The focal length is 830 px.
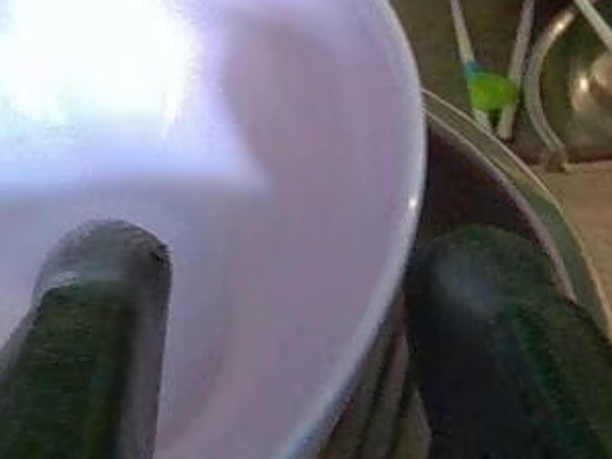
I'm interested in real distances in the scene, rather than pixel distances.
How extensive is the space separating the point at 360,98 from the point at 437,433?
58 millimetres

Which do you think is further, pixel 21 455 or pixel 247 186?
pixel 247 186

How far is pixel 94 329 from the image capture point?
0.071 m

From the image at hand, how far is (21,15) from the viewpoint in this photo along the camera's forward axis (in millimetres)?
160

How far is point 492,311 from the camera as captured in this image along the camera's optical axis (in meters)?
0.078

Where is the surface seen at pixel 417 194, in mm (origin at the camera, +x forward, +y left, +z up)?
(106, -14, 4)

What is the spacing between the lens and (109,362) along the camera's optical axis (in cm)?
6.8

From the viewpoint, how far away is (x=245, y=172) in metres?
0.152

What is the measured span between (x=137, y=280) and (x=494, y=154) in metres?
0.074

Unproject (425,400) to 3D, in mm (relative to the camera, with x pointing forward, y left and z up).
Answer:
(93, -13, -19)

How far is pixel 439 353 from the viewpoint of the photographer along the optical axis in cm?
9.0

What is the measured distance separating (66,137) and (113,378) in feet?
0.360

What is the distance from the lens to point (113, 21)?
0.159 meters

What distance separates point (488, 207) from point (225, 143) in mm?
50

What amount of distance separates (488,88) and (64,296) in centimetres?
37.7

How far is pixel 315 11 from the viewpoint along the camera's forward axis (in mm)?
136

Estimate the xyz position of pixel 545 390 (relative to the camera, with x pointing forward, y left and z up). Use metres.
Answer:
(0.068, -0.019, -0.013)

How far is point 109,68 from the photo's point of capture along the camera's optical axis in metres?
0.161

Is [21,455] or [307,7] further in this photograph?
[307,7]
